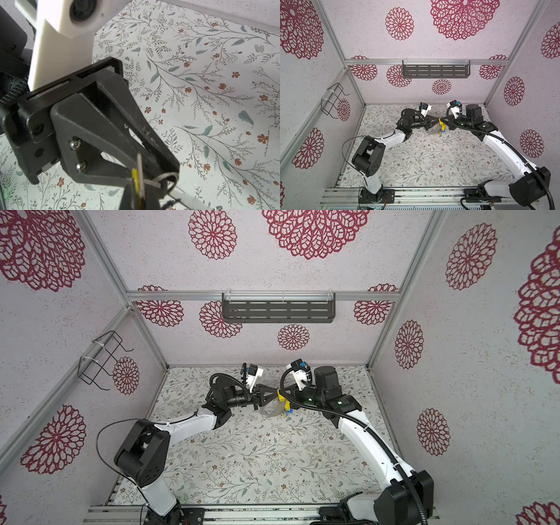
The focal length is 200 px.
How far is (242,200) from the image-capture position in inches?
12.92

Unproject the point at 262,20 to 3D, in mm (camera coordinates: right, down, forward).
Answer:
(323, -210, 495)

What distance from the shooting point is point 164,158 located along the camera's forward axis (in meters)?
0.12

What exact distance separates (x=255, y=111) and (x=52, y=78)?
379mm

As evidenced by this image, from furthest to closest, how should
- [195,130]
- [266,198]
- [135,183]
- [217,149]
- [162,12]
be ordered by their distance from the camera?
[162,12] → [195,130] → [217,149] → [266,198] → [135,183]

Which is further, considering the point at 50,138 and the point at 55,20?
the point at 50,138

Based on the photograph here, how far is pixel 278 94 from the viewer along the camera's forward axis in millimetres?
383

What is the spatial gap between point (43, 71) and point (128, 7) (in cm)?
68.2

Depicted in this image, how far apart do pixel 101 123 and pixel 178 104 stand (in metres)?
0.35

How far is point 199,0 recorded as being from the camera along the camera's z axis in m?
0.60

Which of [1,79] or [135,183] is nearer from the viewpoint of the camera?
[135,183]

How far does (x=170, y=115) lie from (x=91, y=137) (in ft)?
1.11

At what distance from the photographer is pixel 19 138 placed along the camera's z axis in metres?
0.12

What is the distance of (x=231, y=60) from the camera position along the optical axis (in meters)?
0.46

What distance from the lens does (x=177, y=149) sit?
1.319ft

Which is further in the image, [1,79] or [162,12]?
[162,12]

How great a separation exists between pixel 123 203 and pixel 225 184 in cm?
31.7

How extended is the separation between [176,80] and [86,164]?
37.7 centimetres

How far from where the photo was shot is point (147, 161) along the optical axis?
118mm

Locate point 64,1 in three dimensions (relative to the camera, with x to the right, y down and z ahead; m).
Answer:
(-0.037, -0.048, 0.093)

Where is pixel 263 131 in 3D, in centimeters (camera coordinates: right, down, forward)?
(22.6, 4.4, 36.3)

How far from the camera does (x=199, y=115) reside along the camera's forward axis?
0.42 m

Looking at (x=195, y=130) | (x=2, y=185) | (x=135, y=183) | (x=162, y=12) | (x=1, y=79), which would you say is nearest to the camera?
(x=135, y=183)
